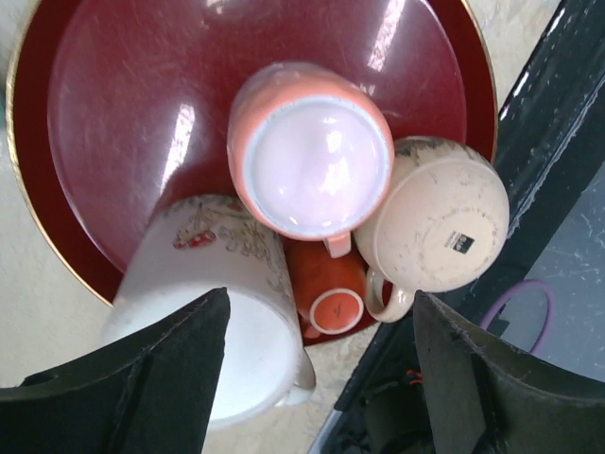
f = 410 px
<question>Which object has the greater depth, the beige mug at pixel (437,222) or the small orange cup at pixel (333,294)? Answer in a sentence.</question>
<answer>Depth comparison of the beige mug at pixel (437,222) and the small orange cup at pixel (333,294): the farther is the small orange cup.</answer>
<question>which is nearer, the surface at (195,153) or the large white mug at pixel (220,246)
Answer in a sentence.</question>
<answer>Comparing the surface at (195,153) with the large white mug at pixel (220,246), the nearer to the camera is the large white mug at pixel (220,246).</answer>
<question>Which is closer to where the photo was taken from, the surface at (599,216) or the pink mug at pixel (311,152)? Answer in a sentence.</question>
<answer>In the comparison between the surface at (599,216) and the pink mug at pixel (311,152), the closer to the camera is the pink mug at pixel (311,152).</answer>
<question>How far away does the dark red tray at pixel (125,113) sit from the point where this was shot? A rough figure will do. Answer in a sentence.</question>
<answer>The range from the camera to the dark red tray at pixel (125,113) is 26 cm.</answer>
